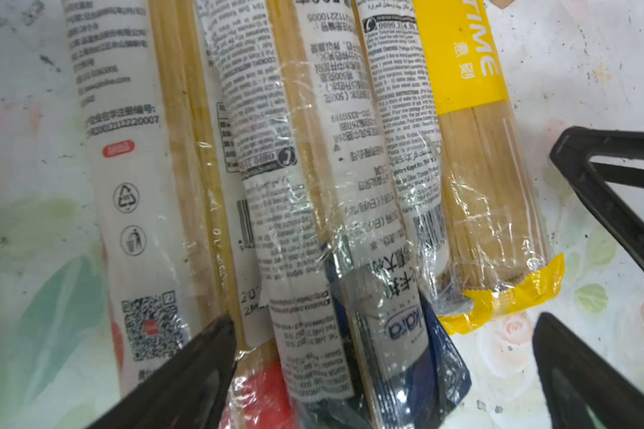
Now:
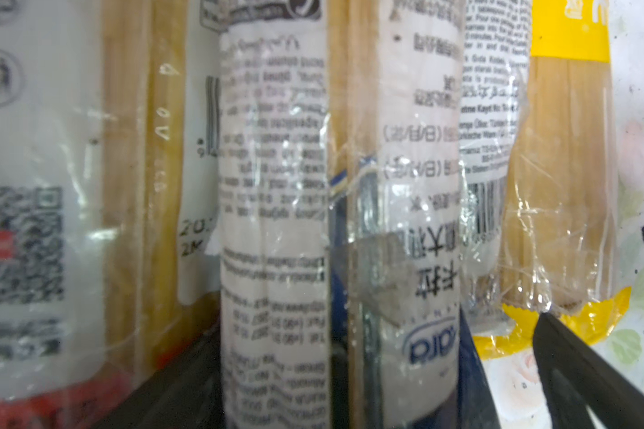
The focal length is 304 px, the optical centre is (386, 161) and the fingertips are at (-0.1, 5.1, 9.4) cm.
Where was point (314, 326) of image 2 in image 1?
[330, 330]
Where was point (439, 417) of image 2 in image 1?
[417, 367]
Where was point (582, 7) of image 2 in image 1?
[473, 68]
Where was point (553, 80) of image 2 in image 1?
[464, 124]
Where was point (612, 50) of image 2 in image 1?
[508, 86]
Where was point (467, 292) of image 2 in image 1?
[428, 288]
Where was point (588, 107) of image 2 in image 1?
[495, 135]
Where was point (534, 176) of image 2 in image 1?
[466, 194]
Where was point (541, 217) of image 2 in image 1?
[478, 221]
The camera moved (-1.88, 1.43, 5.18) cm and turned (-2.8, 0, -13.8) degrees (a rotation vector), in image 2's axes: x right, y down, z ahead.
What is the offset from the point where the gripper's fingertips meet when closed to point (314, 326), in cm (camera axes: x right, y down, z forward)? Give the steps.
Match in image 1: (330, 330)
Lens distortion: small, but non-square pixels can throw off triangulation
Depth ≈ 6.4 cm
Right of the camera ≈ -1.5 cm
Down from the camera ≈ 3.3 cm
From the fingertips = (right, down, depth) − fingertips = (-1.5, 3.3, 6.4) − (-0.1, 5.1, 9.4) = (-1.4, -1.8, -3.0) cm
Between the fingers? no
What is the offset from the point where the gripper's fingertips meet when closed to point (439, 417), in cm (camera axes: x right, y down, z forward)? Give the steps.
Match in image 1: (417, 367)
Lens distortion: small
Corrected for the turn = (417, 367) rotated by (2.8, 0, 13.8) degrees = (369, 347)
Disparity in x = 369 − 439 = -70 px
Pixels from centre = 369 − 386 = -17 px
Depth = (focal length × move right − pixels from centre × move ahead) ÷ disparity = (304 × (-1.88) − (-17) × 5.18) ÷ (-70) = (-571.52 − (-88.06)) ÷ (-70) = -483.46 ÷ (-70) = 6.9 cm
Right of the camera ≈ 1.2 cm
Down from the camera ≈ 5.5 cm
From the fingertips = (right, down, depth) − fingertips = (1.2, 5.5, 6.9) − (-0.1, 5.1, 9.4) = (1.3, 0.4, -2.5) cm
Between the fingers? yes
